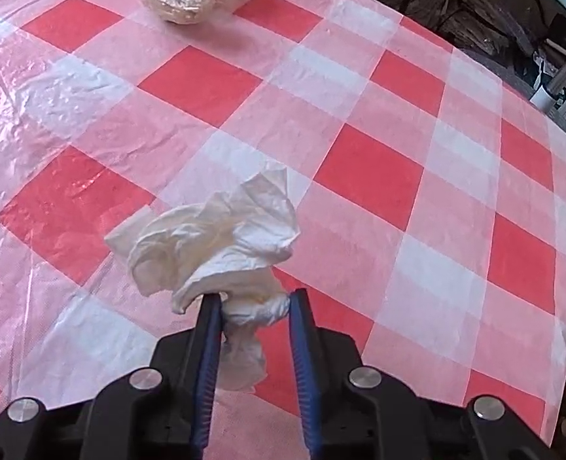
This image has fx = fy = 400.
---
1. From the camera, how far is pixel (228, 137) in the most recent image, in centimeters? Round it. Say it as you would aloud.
Twenty centimetres
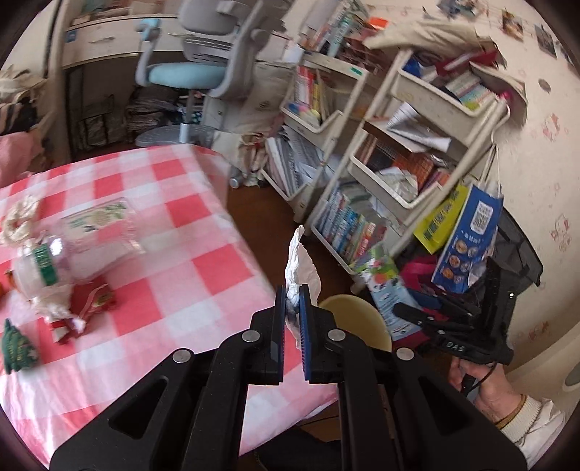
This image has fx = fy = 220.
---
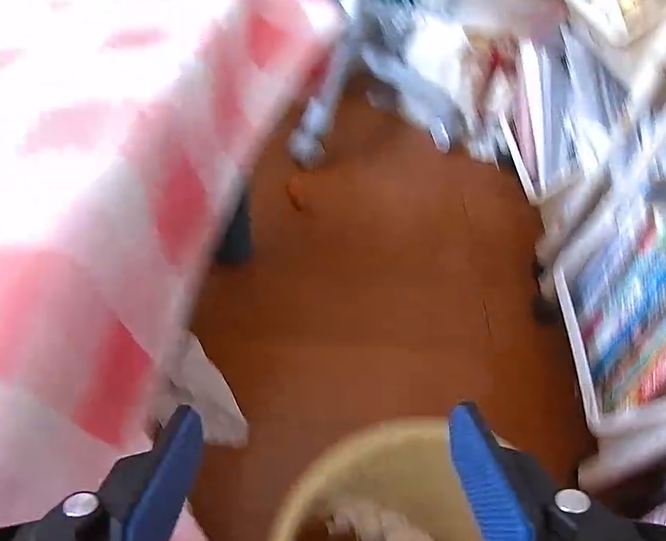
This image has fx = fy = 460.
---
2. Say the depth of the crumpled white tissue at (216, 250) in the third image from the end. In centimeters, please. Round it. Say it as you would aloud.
Eleven centimetres
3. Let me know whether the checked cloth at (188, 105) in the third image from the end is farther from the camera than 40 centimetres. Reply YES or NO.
NO
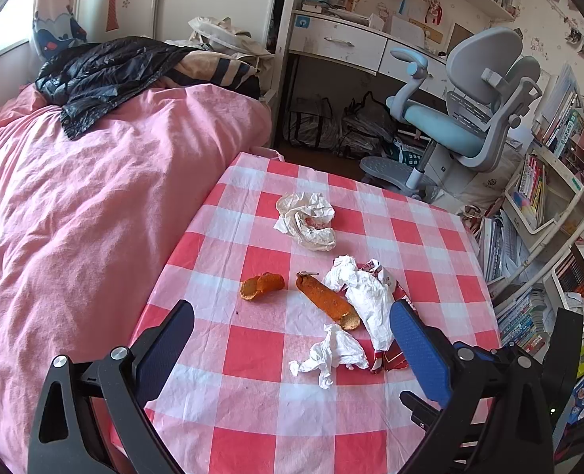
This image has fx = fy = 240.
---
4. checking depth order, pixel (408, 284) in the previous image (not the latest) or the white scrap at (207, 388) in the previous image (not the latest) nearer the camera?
The white scrap at (207, 388) in the previous image (not the latest)
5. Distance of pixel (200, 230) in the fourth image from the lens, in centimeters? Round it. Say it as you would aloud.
Thirty centimetres
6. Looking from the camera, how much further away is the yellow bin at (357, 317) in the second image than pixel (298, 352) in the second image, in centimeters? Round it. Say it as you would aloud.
Thirty-one centimetres
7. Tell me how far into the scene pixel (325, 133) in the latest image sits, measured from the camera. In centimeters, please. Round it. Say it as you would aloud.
One hundred thirty-one centimetres
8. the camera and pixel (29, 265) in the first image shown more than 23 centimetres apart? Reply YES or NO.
NO
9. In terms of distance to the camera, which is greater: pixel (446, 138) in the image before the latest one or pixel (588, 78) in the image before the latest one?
Pixel (446, 138) in the image before the latest one
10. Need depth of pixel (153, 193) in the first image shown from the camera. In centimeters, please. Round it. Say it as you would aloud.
Eighteen centimetres
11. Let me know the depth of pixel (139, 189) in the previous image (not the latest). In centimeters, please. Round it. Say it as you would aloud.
Nineteen centimetres
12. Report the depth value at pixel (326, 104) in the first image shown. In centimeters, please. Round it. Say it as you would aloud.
Twenty-four centimetres
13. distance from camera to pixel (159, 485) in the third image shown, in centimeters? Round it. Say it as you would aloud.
Eight centimetres
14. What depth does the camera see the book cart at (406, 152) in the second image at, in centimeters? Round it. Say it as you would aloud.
Forty-five centimetres
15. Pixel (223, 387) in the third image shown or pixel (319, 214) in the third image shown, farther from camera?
Pixel (319, 214) in the third image shown
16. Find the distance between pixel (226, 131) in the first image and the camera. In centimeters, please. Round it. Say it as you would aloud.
Twenty-one centimetres
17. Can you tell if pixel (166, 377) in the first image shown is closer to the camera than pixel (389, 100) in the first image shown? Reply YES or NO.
YES
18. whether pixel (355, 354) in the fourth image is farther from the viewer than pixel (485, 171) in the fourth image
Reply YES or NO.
NO
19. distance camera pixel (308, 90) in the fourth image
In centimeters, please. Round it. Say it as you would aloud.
One hundred thirty-nine centimetres
